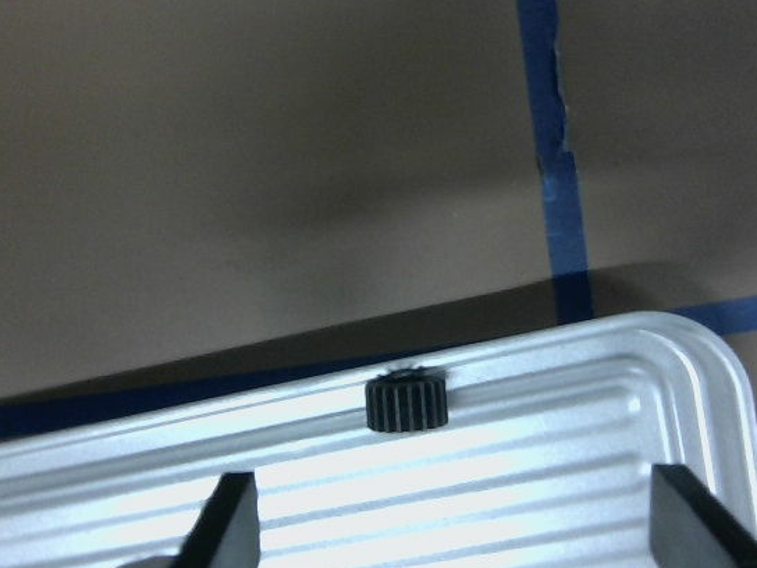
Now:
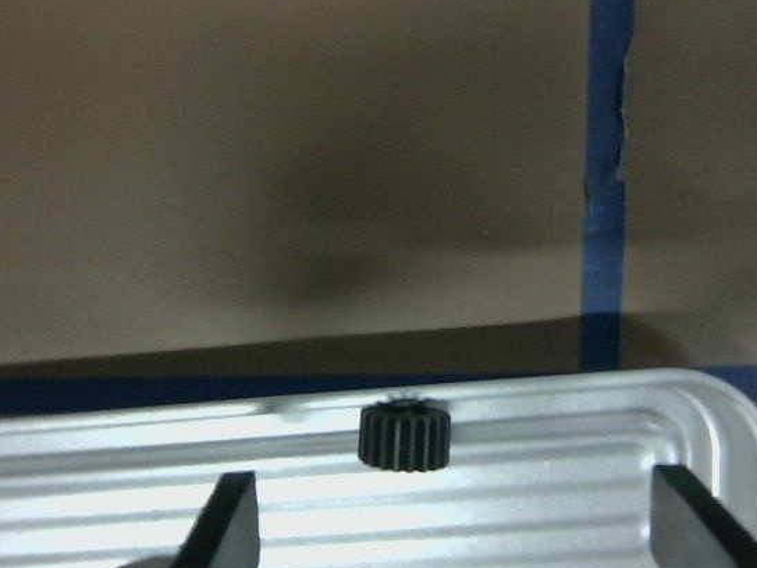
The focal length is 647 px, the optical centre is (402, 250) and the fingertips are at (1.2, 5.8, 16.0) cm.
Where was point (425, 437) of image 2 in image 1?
[422, 400]
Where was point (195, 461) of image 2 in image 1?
[230, 451]
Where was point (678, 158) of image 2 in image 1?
[617, 125]
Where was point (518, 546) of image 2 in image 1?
[527, 495]
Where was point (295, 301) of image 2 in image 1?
[299, 297]
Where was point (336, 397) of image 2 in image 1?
[342, 376]
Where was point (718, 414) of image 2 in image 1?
[691, 350]
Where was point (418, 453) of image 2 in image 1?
[416, 414]
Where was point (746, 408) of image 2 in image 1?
[713, 340]
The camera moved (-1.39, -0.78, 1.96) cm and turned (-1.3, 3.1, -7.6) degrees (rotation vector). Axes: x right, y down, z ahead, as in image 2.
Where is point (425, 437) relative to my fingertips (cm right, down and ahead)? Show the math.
Match in image 1: (422, 400)
Lens distortion: small
Without the rotation = (422, 400) rotated by (1.3, -3.1, 7.6) degrees = (368, 384)
Shift in x = 368 - 425 = -57 px
Pixels from centre = 368 - 402 = -34 px
Depth = (focal length × move right - pixels from centre × move ahead) / shift = (647 × (-1.39) - (-34) × 1.96) / (-57) = (-899.33 - (-66.64)) / (-57) = -832.69 / (-57) = 14.6 cm
Right of the camera = (x - centre x) × depth / focal length = (425 - 402) × 14.6 / 647 = 0.5 cm
Down from the camera = (y - centre y) × depth / focal length = (437 - 250) × 14.6 / 647 = 4.2 cm
Offset = (right, down, depth) - fingertips = (0.5, 4.2, 14.6) - (1.2, 5.8, 16.0) = (-0.7, -1.6, -1.4) cm
Would the fingertips close on that exact spot? maybe
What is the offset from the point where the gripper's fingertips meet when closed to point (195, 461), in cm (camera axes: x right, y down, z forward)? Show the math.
Match in image 1: (230, 451)
Lens distortion: small
Without the rotation = (230, 451) rotated by (1.3, -3.1, 7.6) degrees = (169, 411)
Shift in y = 411 - 461 = -50 px
Pixels from centre = 411 - 250 = 161 px
Depth = (focal length × move down - pixels from centre × move ahead) / shift = (647 × (-0.78) - 161 × 1.96) / (-50) = (-504.66 - 315.56) / (-50) = -820.22 / (-50) = 16.4 cm
Right of the camera = (x - centre x) × depth / focal length = (195 - 402) × 16.4 / 647 = -5.2 cm
Down from the camera = (y - centre y) × depth / focal length = (461 - 250) × 16.4 / 647 = 5.3 cm
Offset = (right, down, depth) - fingertips = (-5.2, 5.3, 16.4) - (1.2, 5.8, 16.0) = (-6.4, -0.5, 0.4) cm
Would the fingertips close on that exact spot? no
